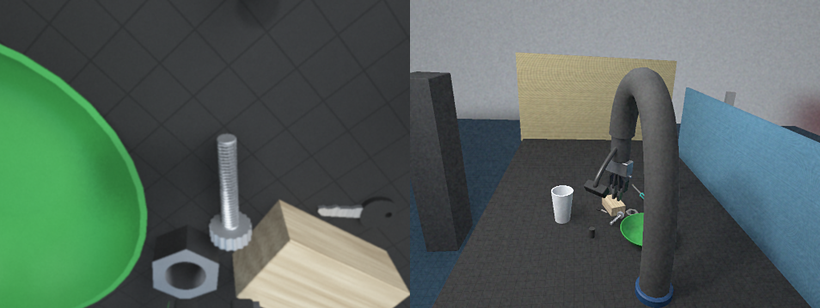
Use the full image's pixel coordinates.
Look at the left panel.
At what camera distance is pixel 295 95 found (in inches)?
7.08

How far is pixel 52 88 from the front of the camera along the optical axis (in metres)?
0.157

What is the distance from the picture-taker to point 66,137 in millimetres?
187

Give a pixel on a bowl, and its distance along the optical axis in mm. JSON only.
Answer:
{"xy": [23, 187], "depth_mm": 204}

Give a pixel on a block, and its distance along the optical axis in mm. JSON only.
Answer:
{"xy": [316, 273], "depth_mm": 199}

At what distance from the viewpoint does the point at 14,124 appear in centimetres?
18.3

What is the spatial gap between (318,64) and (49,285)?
0.635 ft

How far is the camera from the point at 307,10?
0.520 ft

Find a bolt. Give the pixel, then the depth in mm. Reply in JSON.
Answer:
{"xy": [230, 224], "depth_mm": 203}

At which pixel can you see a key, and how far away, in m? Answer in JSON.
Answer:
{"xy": [366, 212], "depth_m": 0.215}

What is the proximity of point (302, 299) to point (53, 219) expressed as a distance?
5.99 inches

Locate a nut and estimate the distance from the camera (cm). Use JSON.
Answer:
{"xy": [184, 273], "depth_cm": 23.5}

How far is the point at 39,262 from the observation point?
0.220 meters

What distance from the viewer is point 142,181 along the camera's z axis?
8.15 inches

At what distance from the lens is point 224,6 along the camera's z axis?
0.517 ft

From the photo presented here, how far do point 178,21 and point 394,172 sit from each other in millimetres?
144

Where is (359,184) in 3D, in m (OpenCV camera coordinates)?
(0.088, 0.017, 0.208)

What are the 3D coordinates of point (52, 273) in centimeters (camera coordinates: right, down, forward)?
(-9.0, 7.1, 21.7)
